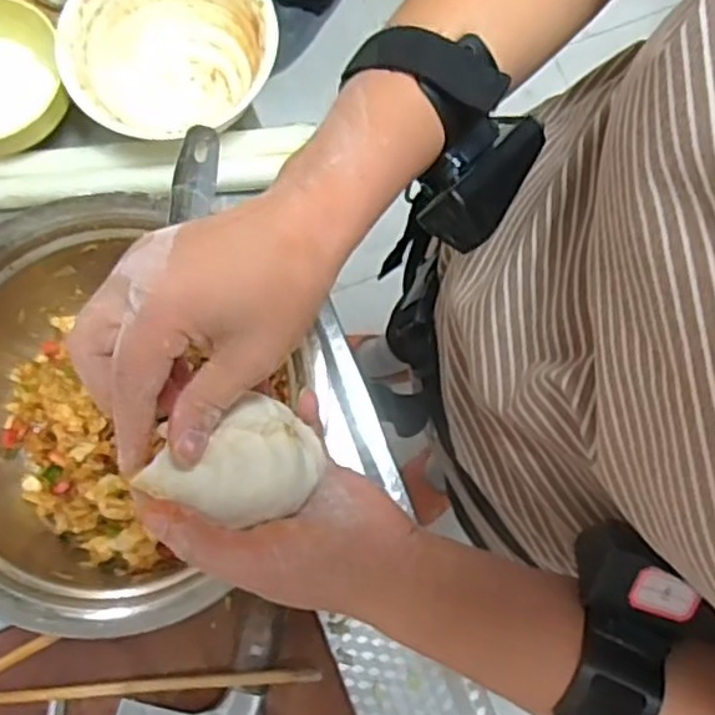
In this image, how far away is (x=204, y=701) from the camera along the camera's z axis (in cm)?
46.3

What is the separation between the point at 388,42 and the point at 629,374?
167 millimetres

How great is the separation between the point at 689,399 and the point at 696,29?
114 mm

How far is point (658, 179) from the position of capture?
246mm

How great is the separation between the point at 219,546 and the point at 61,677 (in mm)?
250

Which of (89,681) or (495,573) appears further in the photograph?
(89,681)

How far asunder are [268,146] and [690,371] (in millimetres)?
392

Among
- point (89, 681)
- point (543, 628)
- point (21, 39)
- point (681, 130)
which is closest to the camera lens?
point (681, 130)

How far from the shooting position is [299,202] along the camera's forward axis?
293mm

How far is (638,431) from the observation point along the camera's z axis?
27.3cm

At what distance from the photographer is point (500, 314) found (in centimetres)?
35.2

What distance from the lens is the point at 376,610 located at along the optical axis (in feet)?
1.035

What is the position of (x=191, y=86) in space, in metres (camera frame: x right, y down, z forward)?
(-0.129, -0.210, 0.573)

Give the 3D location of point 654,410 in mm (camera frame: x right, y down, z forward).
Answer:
(102, 18, 263)

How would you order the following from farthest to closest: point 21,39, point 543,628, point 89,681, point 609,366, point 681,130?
point 21,39
point 89,681
point 543,628
point 609,366
point 681,130

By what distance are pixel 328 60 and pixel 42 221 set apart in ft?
3.944

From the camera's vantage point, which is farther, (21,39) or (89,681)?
(21,39)

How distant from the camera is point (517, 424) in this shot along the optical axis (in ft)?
1.166

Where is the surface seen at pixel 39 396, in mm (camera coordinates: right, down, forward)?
(-220, 27, 514)

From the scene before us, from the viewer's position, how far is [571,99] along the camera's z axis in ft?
1.382

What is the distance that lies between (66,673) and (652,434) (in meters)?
0.390

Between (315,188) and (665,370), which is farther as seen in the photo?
(315,188)

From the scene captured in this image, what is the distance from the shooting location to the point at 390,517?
13.38 inches
